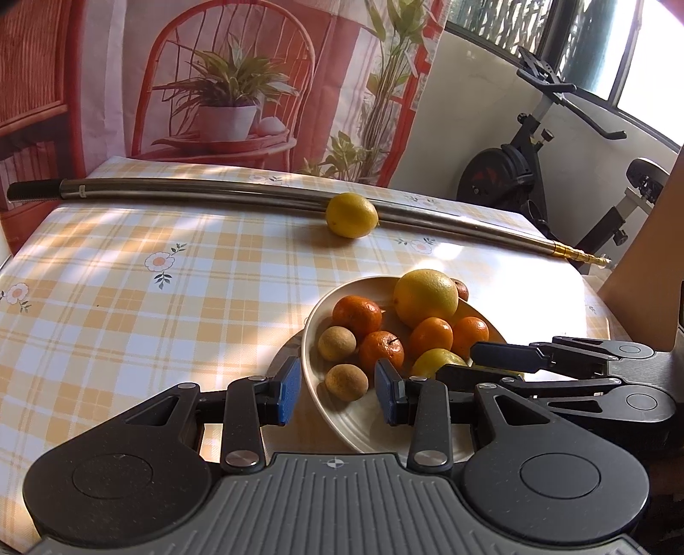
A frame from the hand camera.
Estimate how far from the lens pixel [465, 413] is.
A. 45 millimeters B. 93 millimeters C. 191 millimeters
B. 93 millimeters
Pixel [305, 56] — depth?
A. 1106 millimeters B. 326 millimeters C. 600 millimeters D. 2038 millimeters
C. 600 millimeters
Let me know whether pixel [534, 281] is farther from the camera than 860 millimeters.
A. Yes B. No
B. No
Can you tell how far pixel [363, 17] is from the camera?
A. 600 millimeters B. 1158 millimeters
A. 600 millimeters
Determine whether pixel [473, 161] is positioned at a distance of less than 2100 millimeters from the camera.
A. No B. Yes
B. Yes
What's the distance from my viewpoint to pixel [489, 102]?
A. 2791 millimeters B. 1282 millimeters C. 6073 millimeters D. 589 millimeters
B. 1282 millimeters
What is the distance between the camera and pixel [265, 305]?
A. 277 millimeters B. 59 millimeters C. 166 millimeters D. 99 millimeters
A. 277 millimeters
